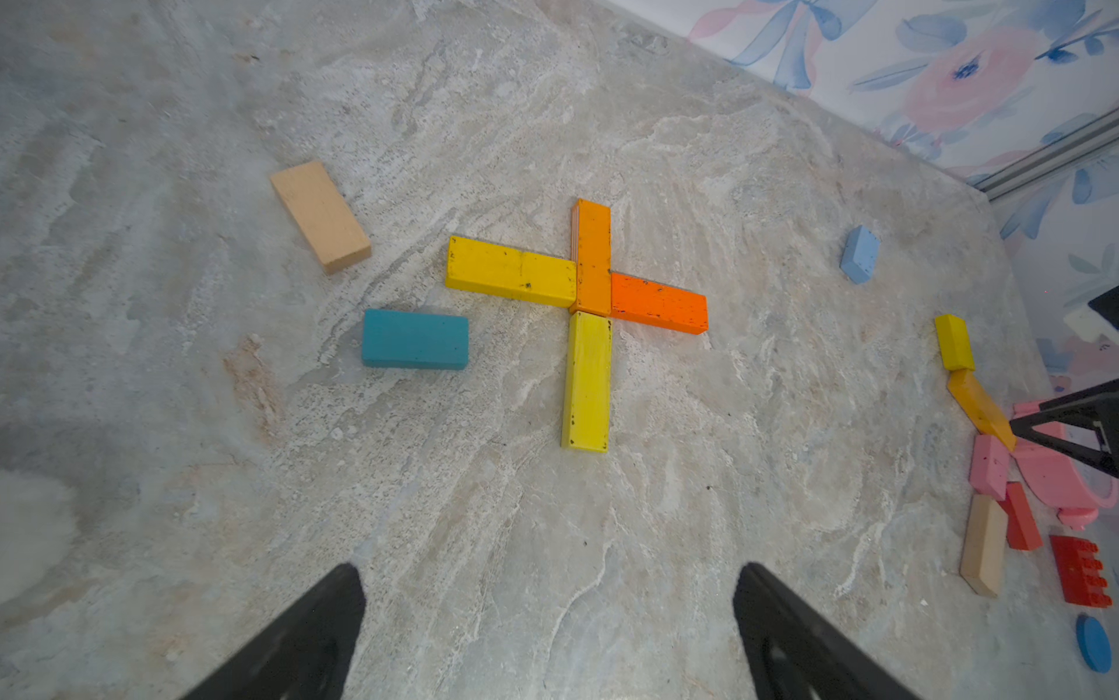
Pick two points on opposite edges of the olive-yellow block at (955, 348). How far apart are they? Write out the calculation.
Physical span ≈ 6.0 cm
Opposite edges: (948, 314), (960, 369)
Apparent span = √((960 − 948)² + (369 − 314)²) = 56 px
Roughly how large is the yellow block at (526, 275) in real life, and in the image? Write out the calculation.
Physical span ≈ 8.8 cm
Opposite edges: (447, 261), (575, 284)
Apparent span = √((575 − 447)² + (284 − 261)²) = 130 px
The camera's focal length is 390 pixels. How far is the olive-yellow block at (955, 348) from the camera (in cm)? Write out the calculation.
Depth = focal length × physical span / apparent span = 390 × 6.0 / 56 = 41.8 cm
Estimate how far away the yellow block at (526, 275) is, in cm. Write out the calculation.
Depth = focal length × physical span / apparent span = 390 × 8.8 / 130 = 26.4 cm
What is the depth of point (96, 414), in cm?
18.2
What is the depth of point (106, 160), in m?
0.21
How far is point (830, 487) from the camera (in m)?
0.34
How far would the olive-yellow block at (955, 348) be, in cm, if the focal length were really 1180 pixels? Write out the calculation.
Depth = focal length × physical span / apparent span = 1180 × 6.0 / 56 = 126.4 cm
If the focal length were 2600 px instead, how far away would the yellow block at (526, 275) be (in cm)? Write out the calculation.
Depth = focal length × physical span / apparent span = 2600 × 8.8 / 130 = 176.0 cm
